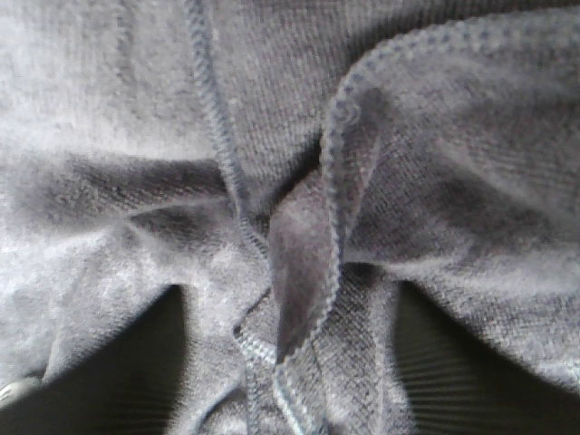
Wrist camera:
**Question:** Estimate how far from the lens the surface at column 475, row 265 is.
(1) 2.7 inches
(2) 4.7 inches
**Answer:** 2

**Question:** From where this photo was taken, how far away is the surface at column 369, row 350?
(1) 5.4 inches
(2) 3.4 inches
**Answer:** 1

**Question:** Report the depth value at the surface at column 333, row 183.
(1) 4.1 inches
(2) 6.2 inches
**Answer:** 1

